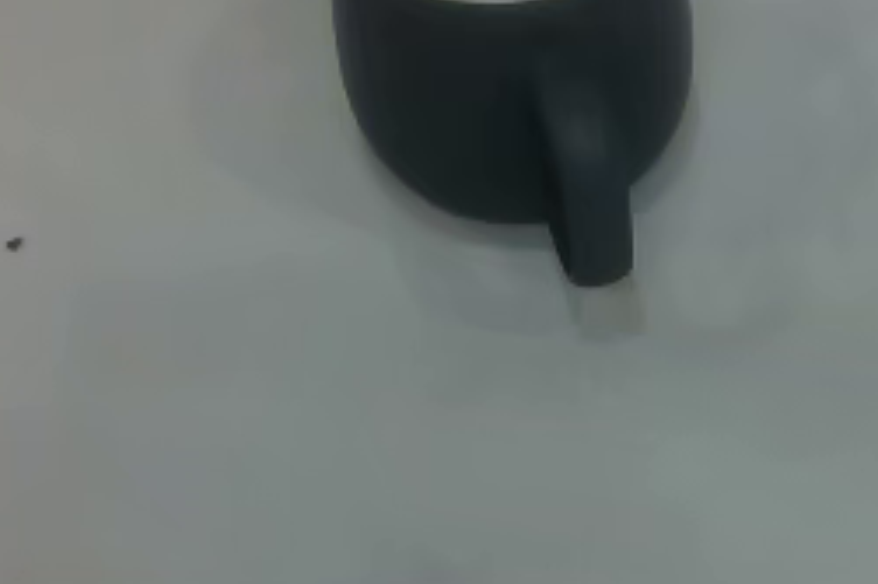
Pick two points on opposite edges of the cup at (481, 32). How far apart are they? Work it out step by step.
True size: about 9.1 cm
Endpoints: (338, 43), (687, 18)
Apparent size = sqrt((687 - 338)^2 + (43 - 18)^2) = 350 px
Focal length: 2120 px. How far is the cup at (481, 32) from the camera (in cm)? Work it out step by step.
Depth = focal length * true size / apparent size = 2120 * 9.1 / 350 = 55.1 cm
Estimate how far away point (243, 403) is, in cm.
55.1
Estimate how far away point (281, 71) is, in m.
0.602
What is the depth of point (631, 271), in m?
0.571
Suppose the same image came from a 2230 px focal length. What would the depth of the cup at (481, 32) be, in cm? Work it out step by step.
Depth = focal length * true size / apparent size = 2230 * 9.1 / 350 = 58.0 cm
